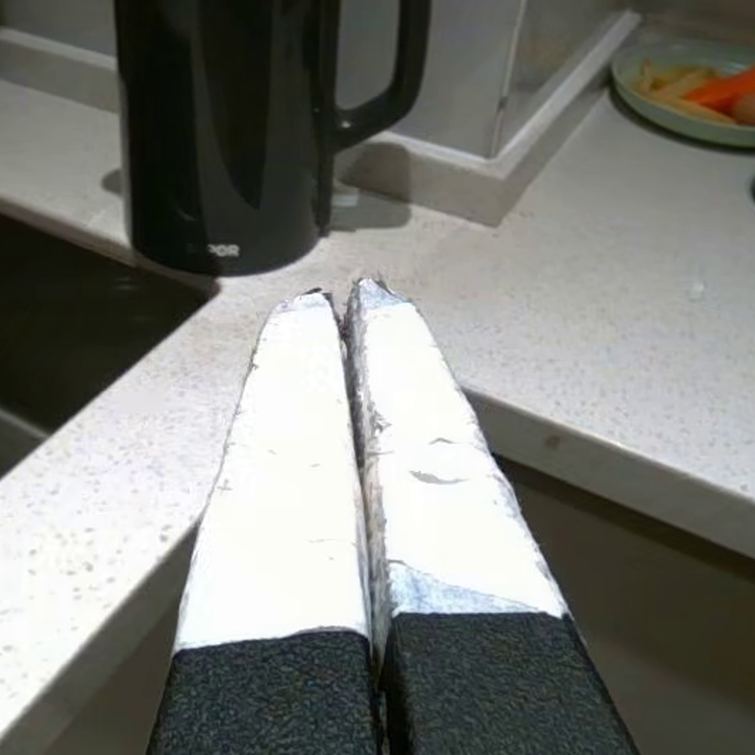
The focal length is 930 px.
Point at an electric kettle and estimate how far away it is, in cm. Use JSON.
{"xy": [242, 59], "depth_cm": 50.9}
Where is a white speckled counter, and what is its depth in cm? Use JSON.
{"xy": [626, 344], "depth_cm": 56.0}
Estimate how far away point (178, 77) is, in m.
0.516
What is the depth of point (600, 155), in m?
0.741
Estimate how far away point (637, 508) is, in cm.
50.1
